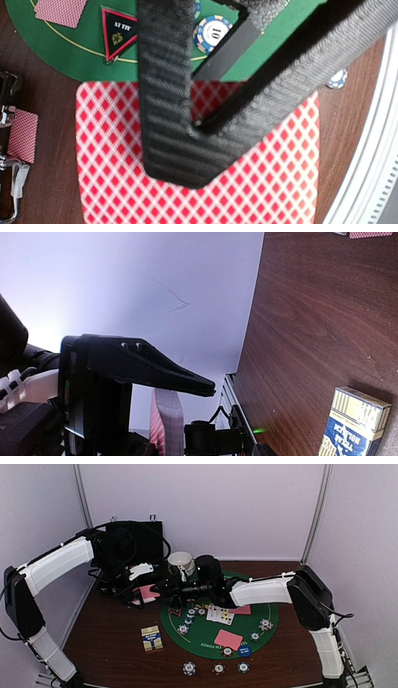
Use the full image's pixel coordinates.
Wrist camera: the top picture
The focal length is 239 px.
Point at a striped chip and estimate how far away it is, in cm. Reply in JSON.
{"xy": [213, 33], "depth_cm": 24.2}
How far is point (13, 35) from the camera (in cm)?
23.3
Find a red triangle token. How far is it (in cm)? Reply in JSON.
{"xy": [119, 33], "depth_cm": 23.5}
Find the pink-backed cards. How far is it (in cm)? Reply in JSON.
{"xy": [199, 220], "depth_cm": 5.4}
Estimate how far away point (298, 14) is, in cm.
26.4
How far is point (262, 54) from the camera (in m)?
0.263
